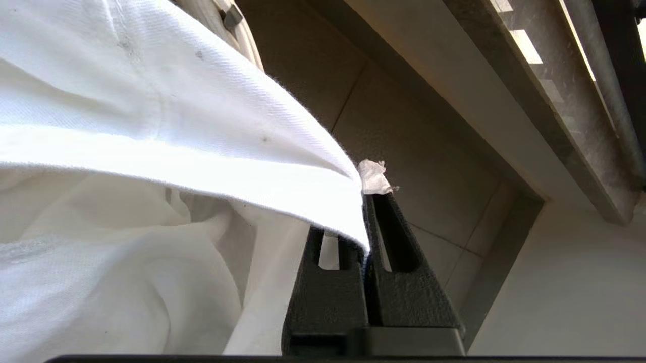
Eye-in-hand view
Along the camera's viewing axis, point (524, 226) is 93 centimetres out.
